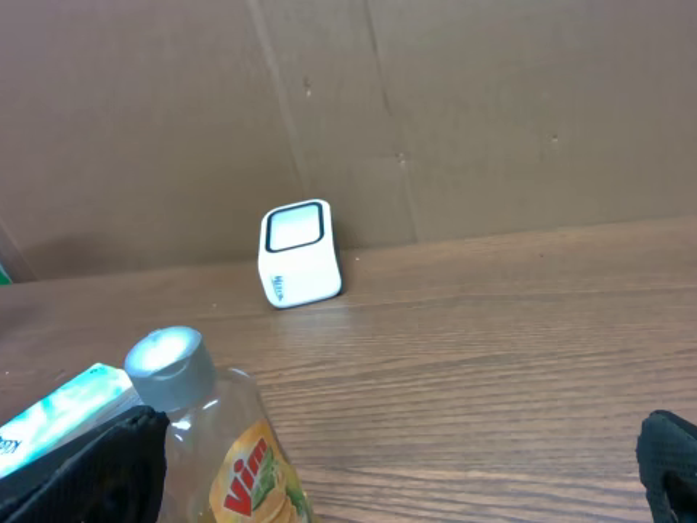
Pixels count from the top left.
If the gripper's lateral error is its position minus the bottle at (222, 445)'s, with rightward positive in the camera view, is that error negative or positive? positive
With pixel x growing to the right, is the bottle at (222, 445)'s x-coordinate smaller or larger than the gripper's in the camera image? smaller
